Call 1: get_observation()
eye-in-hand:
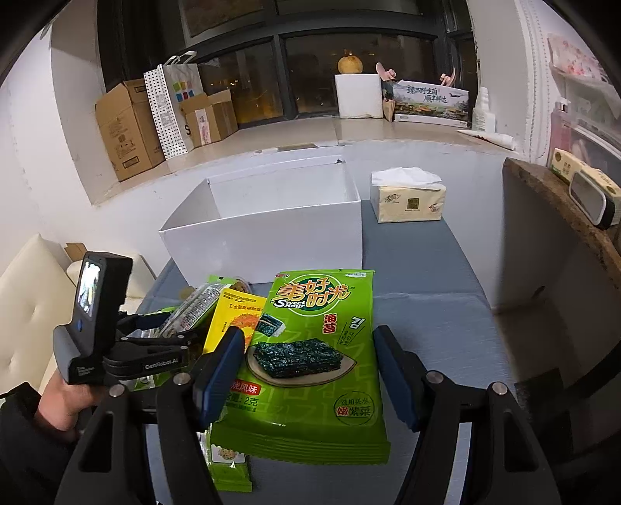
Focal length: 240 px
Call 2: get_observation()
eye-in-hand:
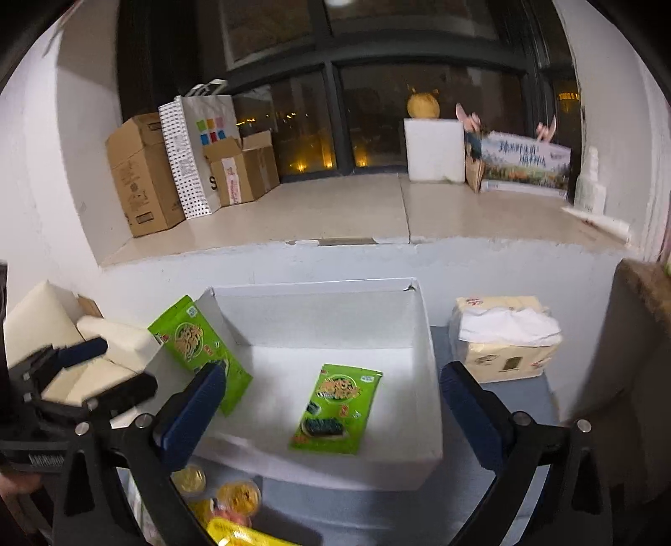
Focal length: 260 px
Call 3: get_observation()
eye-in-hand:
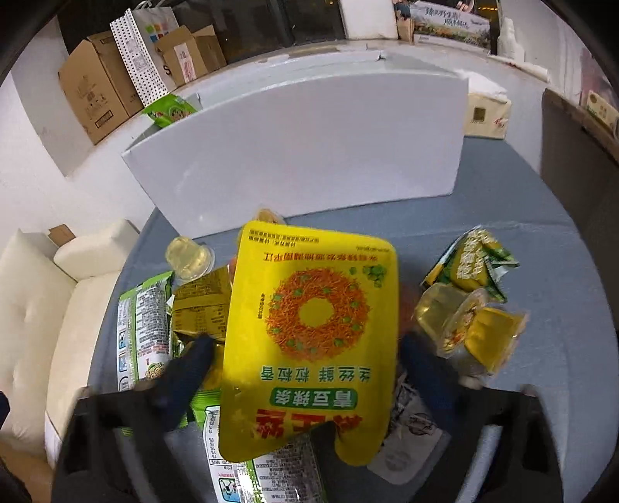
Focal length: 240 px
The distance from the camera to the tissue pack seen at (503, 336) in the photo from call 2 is 9.1 in.
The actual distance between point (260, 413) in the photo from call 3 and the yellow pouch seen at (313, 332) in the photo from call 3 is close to 1.7 in.
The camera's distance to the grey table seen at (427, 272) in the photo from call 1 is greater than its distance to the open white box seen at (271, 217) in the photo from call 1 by 1.9 in.
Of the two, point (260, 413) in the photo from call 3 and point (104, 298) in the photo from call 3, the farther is point (104, 298) in the photo from call 3.
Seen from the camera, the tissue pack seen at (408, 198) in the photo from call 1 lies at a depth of 15.3 in.
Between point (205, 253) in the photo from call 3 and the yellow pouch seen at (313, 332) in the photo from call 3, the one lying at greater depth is point (205, 253) in the photo from call 3.
